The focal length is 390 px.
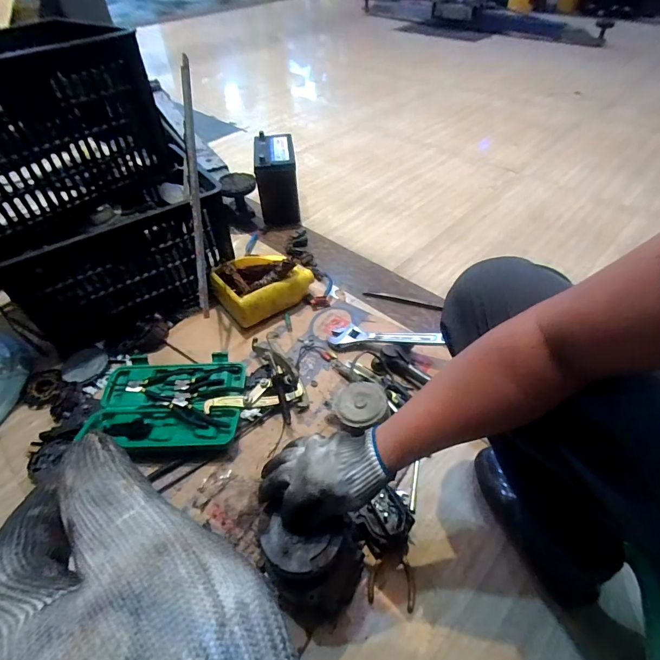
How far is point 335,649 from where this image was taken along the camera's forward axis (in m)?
0.55

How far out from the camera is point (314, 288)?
1.04 m

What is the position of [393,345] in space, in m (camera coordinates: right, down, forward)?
(0.139, 0.034, 0.850)

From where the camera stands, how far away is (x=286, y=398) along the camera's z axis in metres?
0.79

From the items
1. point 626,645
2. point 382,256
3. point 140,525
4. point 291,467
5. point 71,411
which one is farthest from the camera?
point 382,256

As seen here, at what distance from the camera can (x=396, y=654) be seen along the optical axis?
0.54 metres

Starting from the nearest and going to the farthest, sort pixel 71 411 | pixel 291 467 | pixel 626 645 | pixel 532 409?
1. pixel 532 409
2. pixel 291 467
3. pixel 626 645
4. pixel 71 411

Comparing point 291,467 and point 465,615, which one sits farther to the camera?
point 465,615

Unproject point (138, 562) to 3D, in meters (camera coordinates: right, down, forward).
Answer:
(-0.050, 0.061, 0.101)

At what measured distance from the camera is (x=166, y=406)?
0.78 meters

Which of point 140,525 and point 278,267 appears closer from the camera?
point 140,525

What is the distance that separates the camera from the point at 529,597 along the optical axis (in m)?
0.58

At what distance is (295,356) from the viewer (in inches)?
35.21

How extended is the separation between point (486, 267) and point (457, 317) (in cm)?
7.5

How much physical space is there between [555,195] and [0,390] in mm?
1813

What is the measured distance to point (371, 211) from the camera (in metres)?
1.37

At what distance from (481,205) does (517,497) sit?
1.14m

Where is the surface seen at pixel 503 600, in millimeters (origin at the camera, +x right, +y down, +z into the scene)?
(258, 402, 574)

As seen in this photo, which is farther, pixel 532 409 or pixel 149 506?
pixel 532 409

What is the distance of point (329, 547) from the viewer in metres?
0.46

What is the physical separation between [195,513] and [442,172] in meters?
1.50

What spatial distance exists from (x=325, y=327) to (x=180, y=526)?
0.84 m

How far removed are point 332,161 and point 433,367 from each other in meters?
1.17
